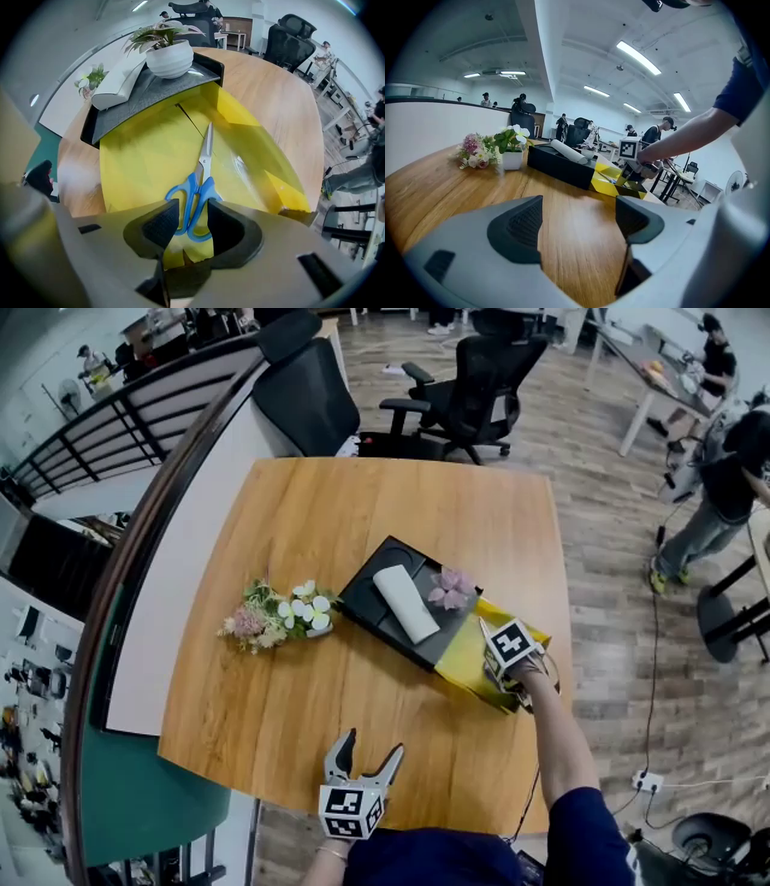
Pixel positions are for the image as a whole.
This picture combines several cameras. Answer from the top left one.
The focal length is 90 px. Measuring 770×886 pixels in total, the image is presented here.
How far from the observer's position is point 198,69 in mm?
106

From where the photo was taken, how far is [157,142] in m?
0.137

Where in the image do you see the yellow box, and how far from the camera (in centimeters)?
[142,156], 13.2 centimeters

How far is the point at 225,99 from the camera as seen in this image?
115 mm

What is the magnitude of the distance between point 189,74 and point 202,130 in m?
0.081

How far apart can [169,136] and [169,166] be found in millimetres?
47

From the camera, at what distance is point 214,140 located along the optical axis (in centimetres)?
12.9

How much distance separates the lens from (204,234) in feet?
0.289

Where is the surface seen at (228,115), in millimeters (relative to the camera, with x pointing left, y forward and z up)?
(-51, 126, 56)

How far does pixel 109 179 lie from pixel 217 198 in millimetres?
171

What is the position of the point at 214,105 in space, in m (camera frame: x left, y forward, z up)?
(-0.036, 0.142, 0.080)

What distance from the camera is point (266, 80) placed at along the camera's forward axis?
7.34 inches

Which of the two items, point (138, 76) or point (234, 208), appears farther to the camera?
point (138, 76)

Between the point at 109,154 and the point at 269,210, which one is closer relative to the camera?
the point at 269,210

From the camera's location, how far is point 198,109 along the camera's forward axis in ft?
0.493

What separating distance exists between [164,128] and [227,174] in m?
0.115

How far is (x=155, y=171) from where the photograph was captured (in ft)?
0.400

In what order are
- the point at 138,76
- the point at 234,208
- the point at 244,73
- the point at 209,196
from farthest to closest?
1. the point at 244,73
2. the point at 138,76
3. the point at 209,196
4. the point at 234,208
